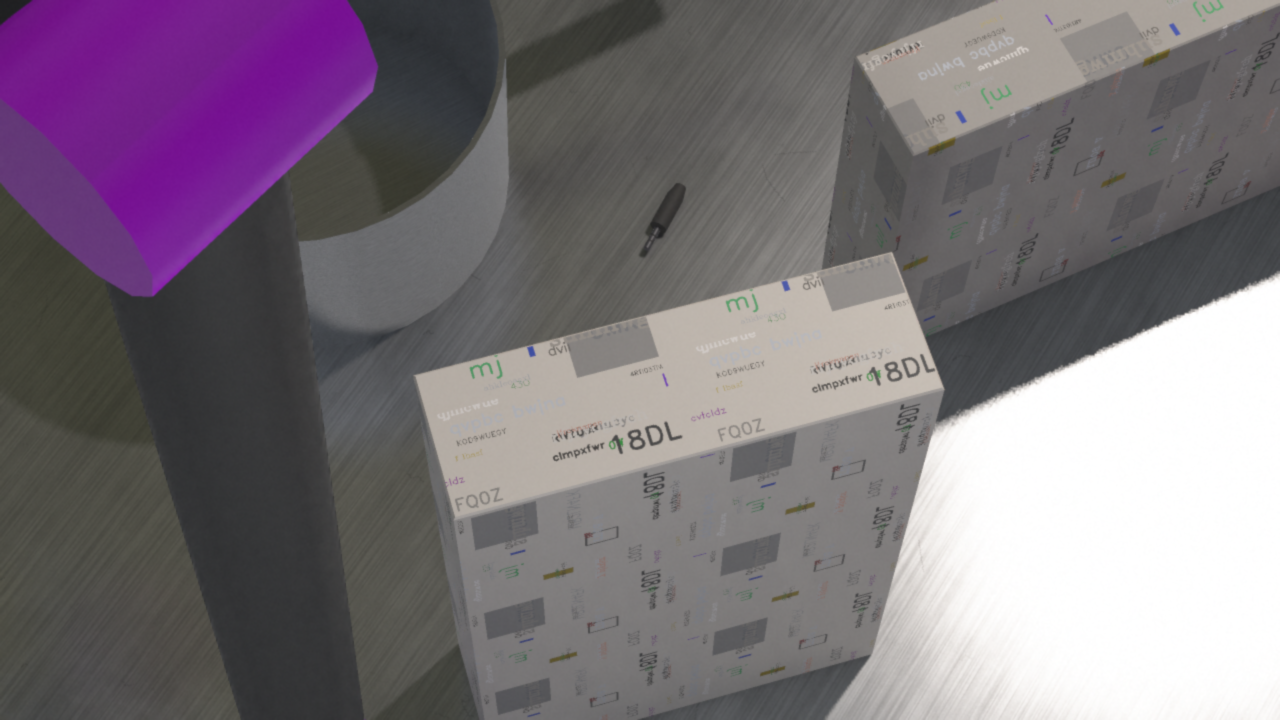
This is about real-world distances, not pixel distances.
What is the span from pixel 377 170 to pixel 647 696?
1.048ft

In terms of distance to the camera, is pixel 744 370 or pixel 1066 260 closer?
pixel 744 370

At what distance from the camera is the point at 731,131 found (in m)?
1.303

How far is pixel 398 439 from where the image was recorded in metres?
1.227

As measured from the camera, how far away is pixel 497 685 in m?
1.066

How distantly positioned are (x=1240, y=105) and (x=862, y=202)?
185 mm

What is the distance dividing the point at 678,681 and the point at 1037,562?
0.626 feet

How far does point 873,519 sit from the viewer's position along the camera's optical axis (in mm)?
1019

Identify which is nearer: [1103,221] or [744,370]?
[744,370]

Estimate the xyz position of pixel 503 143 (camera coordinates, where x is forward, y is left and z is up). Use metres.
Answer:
(1.227, 0.066, 0.105)

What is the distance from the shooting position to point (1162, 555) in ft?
3.948

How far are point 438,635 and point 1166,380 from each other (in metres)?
0.377

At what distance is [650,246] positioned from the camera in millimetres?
1268

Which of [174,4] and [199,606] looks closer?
[174,4]

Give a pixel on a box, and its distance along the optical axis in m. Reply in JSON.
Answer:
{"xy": [681, 495], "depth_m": 0.936}

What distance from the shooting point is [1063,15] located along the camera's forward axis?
1.098 metres

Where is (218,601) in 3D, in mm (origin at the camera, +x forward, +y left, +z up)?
(728, 121, -69)

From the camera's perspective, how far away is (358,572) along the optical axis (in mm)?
1196
